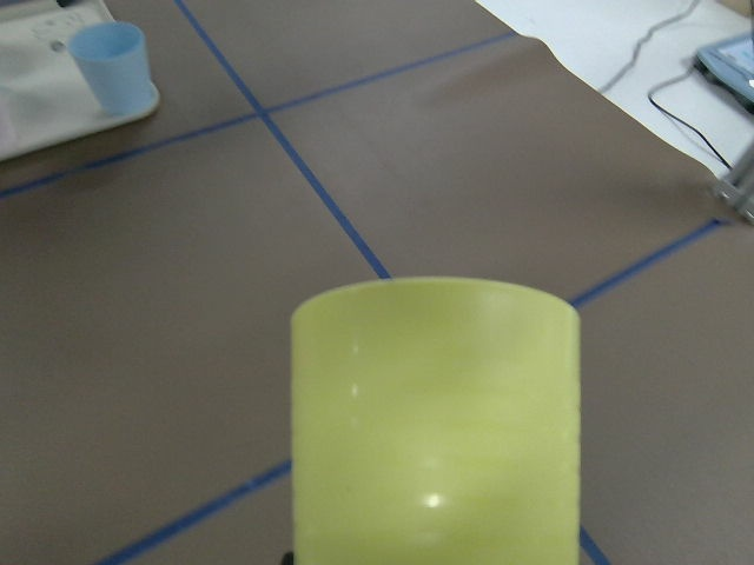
Pulled directly away from the camera, would the pale blue plastic cup at <108, 52> lead the way ahead of the yellow-green cup at <436, 385>?
yes

If y coordinates were measured upward from the bottom edge of the photo, which of the yellow-green cup at <436, 385> or the pale blue plastic cup at <108, 52> would have the smaller y?
the yellow-green cup

If you stood facing the lens, would the pale blue plastic cup at <108, 52> be on your right compared to the yellow-green cup at <436, 385>?
yes

For the longest reach from an image edge to the pale blue plastic cup at <108, 52>, should the arm enter from the left or right edge?
right

With only the camera's flash lighting them and equally reflective surfaces, which should I tell someone will look dimmer, the yellow-green cup at <436, 385> or the pale blue plastic cup at <108, 52>?
the pale blue plastic cup

